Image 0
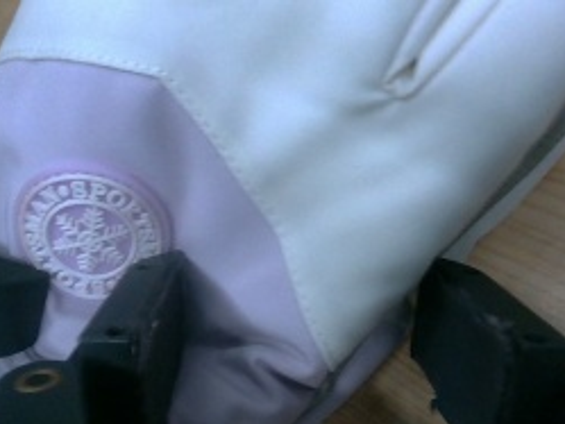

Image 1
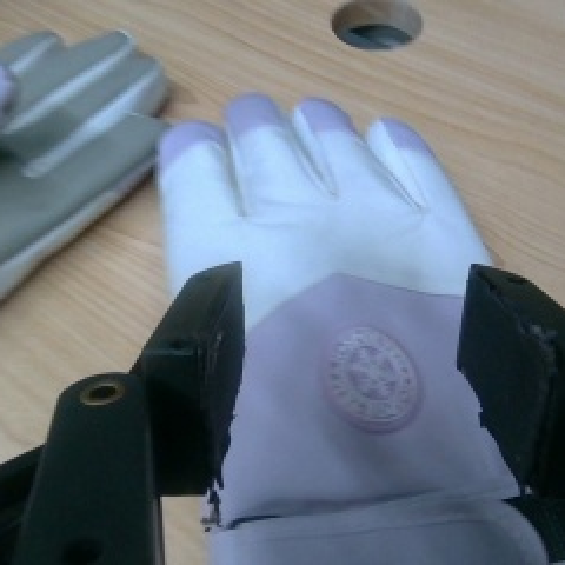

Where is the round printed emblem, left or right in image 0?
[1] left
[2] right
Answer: 1
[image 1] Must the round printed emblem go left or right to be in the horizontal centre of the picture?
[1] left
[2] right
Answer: 1
